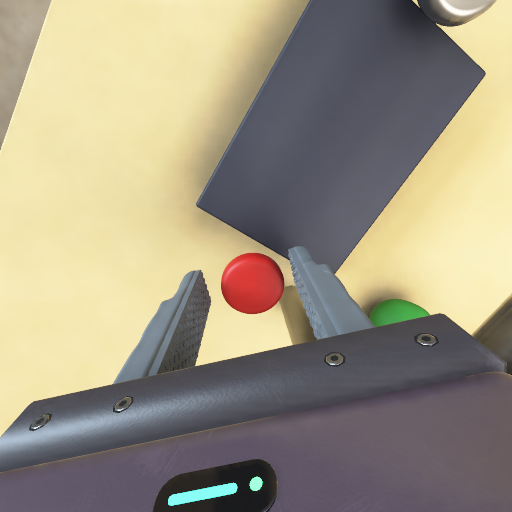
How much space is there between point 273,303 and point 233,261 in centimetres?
3.7

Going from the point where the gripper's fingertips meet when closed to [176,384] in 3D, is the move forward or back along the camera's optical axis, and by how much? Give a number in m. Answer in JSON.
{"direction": "back", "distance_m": 0.115}

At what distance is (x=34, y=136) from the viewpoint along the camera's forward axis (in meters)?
0.209

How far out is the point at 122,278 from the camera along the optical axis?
251mm

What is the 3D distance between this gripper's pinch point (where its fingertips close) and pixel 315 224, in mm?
57

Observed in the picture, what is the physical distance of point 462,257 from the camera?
0.269 meters

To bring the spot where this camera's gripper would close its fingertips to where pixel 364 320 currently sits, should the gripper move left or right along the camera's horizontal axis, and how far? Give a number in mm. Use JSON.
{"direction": "right", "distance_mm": 40}

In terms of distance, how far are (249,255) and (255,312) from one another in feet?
0.123

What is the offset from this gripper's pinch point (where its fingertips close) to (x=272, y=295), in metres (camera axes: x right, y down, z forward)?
(0.015, 0.012, -0.005)

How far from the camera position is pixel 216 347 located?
28.3 cm

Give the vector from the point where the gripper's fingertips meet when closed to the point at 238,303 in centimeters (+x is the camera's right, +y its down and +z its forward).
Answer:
(-0.6, 1.7, -0.5)

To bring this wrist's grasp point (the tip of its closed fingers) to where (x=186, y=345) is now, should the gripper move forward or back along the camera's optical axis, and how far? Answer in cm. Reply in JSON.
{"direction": "back", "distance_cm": 5.9}

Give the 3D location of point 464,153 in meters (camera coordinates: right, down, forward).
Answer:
(0.171, -0.084, 0.236)

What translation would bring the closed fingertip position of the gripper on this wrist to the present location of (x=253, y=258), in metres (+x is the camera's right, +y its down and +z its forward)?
(0.003, -0.011, -0.013)

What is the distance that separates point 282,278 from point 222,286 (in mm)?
37

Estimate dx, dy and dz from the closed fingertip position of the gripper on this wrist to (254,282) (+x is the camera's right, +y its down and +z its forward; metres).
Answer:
(0.004, 0.003, -0.009)

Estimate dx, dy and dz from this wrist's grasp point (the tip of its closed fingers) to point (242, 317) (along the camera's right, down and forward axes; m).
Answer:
(-0.008, 0.046, 0.088)

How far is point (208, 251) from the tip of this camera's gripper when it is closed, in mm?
75

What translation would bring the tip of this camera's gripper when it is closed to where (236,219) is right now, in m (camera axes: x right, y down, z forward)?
(-0.008, -0.037, 0.005)

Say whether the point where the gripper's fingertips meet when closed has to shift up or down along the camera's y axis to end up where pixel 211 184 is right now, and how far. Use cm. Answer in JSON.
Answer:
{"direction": "up", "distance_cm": 5.8}
